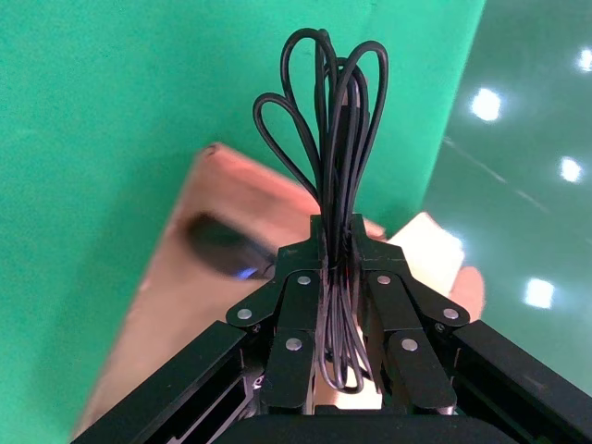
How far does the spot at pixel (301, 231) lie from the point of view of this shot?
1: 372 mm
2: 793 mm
1
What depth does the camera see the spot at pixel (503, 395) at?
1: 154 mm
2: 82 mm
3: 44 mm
2
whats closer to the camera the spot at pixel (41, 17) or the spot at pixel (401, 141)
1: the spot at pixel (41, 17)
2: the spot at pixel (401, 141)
1
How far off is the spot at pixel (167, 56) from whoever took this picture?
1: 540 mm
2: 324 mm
2
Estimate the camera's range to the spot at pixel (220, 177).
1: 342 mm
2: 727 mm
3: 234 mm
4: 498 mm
1
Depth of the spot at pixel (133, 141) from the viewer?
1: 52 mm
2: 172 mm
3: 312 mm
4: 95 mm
3
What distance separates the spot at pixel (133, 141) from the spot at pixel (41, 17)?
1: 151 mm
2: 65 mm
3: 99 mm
3
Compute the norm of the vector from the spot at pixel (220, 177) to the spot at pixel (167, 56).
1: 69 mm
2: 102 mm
2
